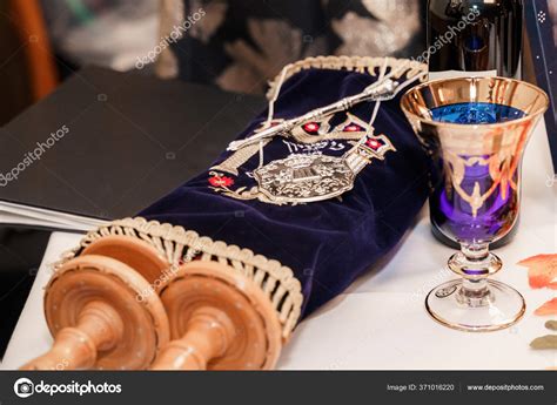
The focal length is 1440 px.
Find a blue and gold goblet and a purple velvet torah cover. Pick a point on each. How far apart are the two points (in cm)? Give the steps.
Blue and gold goblet: pixel (475, 186), depth ≈ 80.1 cm
Purple velvet torah cover: pixel (320, 223), depth ≈ 82.7 cm
Difference in the image plane ≈ 8.8 cm
Depth difference = 82.7 - 80.1 = 2.6 cm
Total distance = √(difference in the image plane² + depth difference²) = √(8.8² + 2.6²) = 9.2 cm
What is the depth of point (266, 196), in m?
0.847
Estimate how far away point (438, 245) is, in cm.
92.1
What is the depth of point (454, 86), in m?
0.855
